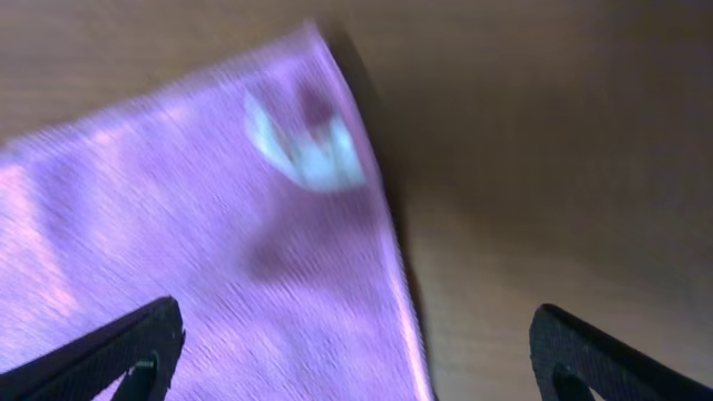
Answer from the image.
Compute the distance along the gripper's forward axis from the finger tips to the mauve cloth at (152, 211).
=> 5.0 cm.
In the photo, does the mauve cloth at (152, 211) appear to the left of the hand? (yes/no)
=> Yes.
